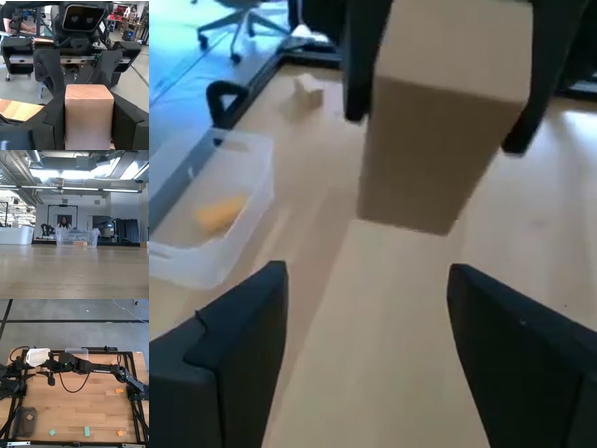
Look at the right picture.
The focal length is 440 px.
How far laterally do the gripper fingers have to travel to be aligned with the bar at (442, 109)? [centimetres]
right: 1.3 centimetres
